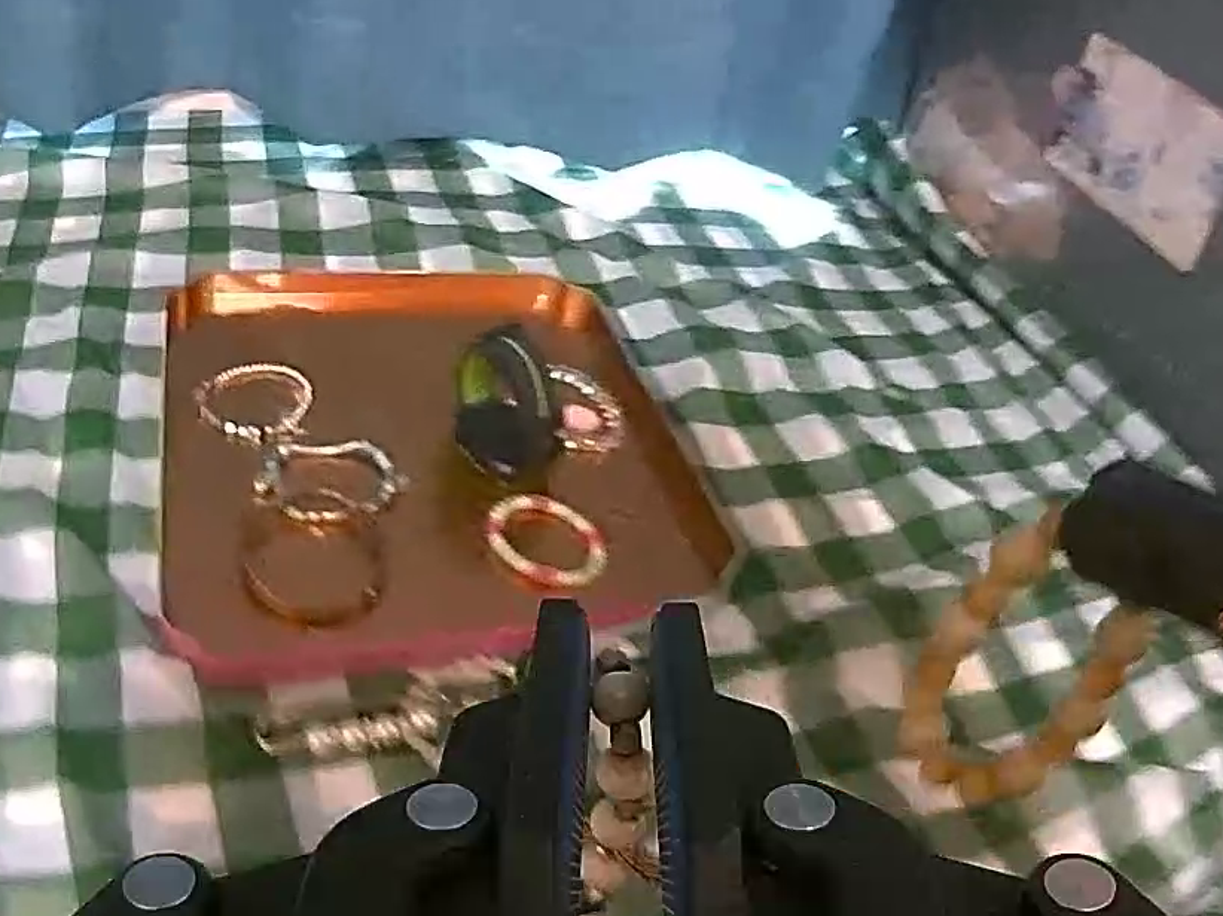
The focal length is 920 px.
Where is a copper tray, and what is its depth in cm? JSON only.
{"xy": [381, 342], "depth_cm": 50.3}
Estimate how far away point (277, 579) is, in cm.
36.3
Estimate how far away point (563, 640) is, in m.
0.112
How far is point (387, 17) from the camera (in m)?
0.574
